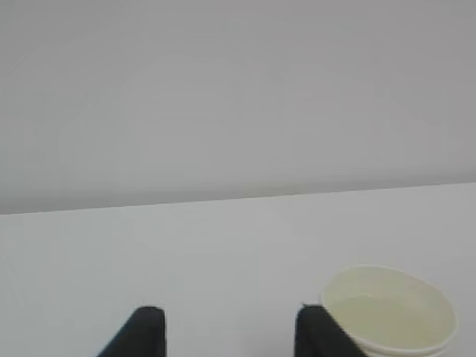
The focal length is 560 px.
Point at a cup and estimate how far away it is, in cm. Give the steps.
Pixel: (391, 323)
Edge pixels: (349, 268), (436, 355)
Apparent size = √((436 − 349)² + (355 − 268)²) = 123 px
Actual size ≈ 6.9 cm
Depth = focal length × actual size / apparent size = 560 × 6.9 / 123 = 31.4 cm
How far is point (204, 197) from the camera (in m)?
0.587
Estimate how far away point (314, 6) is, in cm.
49.4
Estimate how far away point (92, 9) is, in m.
0.447
